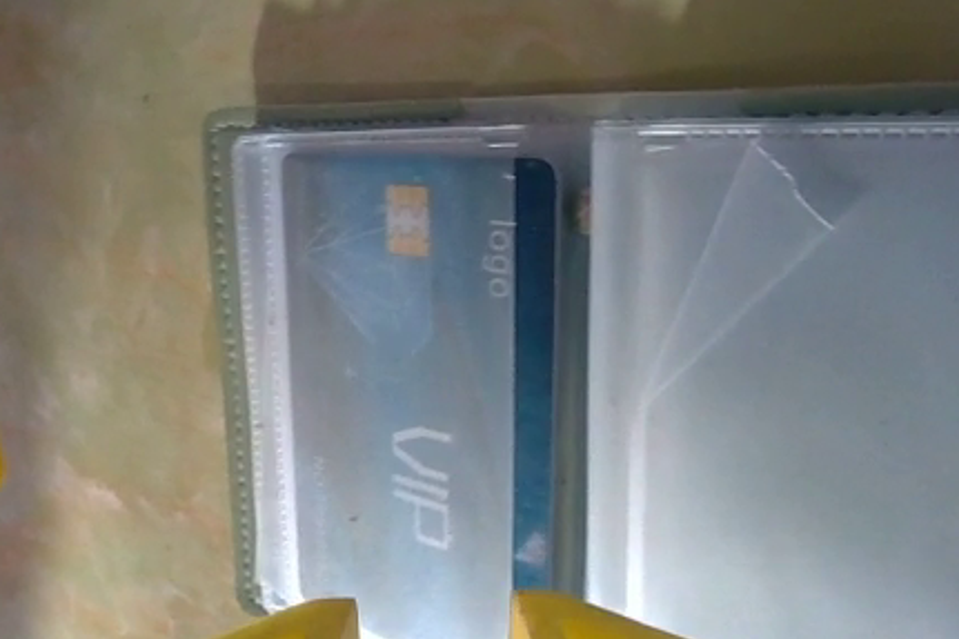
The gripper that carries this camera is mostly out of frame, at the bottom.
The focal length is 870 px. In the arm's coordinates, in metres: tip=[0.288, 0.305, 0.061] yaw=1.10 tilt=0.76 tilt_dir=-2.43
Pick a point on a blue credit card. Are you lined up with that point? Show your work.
Blue credit card: at (419, 252)
Going straight down, the gripper lands at: (611, 520)
Offset right in the picture ≈ -0.032 m
Offset up in the picture ≈ 0.036 m
Picture right, in the arm's axes = (cos(yaw), sin(yaw)) = (cos(1.10), sin(1.10)) = (0.454, 0.891)
Picture up, in the arm's axes = (-sin(yaw), cos(yaw)) = (-0.891, 0.454)
Move = offset right × picture right + offset up × picture up = -0.032 × (0.454, 0.891) + 0.036 × (-0.891, 0.454) = (-0.047, -0.012) m
Target = tip + move = (0.288, 0.305) + (-0.047, -0.012) = (0.241, 0.293) m
Length of the move = √((-0.047)² + (-0.012)²) = 0.049 m
Lined up (within 0.02 m)? 0.049 ≥ 0.02, so no
